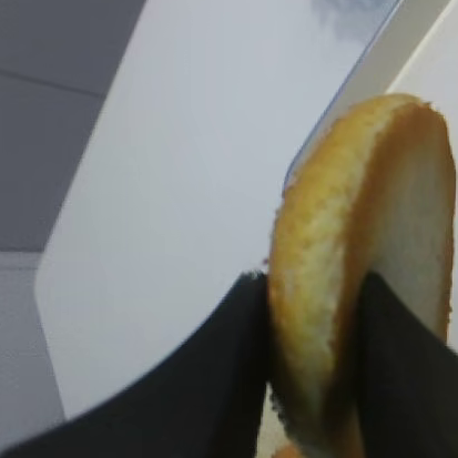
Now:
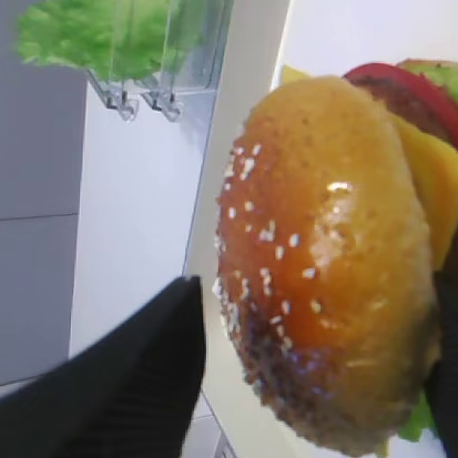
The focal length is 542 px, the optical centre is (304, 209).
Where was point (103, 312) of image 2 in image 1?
[127, 178]
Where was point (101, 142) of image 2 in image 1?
[177, 7]
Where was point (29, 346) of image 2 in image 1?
out of view
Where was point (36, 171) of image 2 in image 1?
[33, 28]
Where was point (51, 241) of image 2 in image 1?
[23, 107]
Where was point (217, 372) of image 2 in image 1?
hidden
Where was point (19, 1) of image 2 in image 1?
out of view
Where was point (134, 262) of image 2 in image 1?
[196, 132]
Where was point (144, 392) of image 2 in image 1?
on the gripper
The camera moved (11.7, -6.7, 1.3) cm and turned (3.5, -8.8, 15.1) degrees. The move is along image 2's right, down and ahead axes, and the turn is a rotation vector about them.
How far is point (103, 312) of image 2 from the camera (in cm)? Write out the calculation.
Match in image 1: (127, 178)
Lens distortion: small
With the camera's turn undone = (127, 178) rotated by (-3.5, 8.8, -15.1) degrees = (217, 246)
Disparity in x = 217 - 103 = 114 px
Pixels from centre = 217 - 304 = -87 px
Depth = (focal length * move right - pixels from centre * move ahead) / disparity = (542 * 11.7 - (-87) * 1.3) / 114 = (6341.4 - (-113.1)) / 114 = 6454.5 / 114 = 56.6 cm
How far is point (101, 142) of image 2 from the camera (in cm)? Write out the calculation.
Match in image 1: (177, 7)
Lens distortion: small
With the camera's turn undone = (177, 7) rotated by (-3.5, 8.8, -15.1) degrees = (222, 76)
Disparity in x = 222 - 101 = 121 px
Pixels from centre = 222 - 304 = -82 px
Depth = (focal length * move right - pixels from centre * move ahead) / disparity = (542 * 11.7 - (-82) * 1.3) / 121 = (6341.4 - (-106.6)) / 121 = 6448 / 121 = 53.3 cm
